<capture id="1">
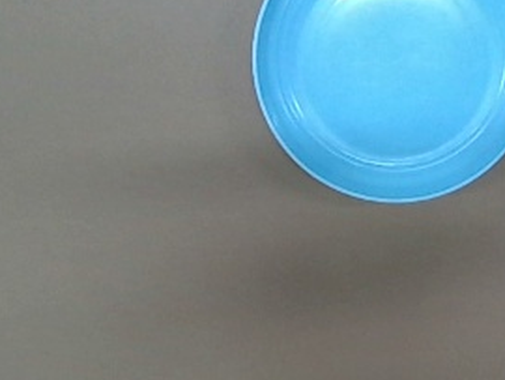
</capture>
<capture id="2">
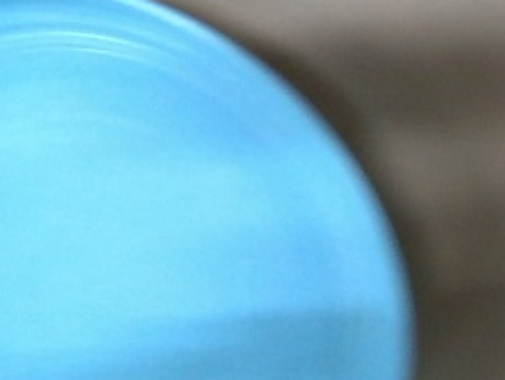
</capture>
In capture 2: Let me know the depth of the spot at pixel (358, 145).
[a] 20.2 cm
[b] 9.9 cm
[a]
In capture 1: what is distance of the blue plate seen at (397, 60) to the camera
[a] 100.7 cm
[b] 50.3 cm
[b]
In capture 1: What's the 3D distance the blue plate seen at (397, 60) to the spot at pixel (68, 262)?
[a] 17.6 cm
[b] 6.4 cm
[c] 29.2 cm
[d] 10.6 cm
[c]
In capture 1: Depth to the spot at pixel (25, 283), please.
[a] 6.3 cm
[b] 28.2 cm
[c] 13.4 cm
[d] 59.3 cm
[d]
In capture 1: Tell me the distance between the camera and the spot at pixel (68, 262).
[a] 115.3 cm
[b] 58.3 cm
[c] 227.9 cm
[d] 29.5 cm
[b]
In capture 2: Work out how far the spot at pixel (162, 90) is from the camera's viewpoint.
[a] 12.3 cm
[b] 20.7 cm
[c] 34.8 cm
[b]
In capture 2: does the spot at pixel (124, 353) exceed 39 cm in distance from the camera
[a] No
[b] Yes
[a]
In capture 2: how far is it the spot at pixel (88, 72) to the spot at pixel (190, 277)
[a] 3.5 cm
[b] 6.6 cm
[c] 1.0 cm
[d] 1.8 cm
[b]
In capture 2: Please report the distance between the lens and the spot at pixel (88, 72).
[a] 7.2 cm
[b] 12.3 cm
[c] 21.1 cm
[c]
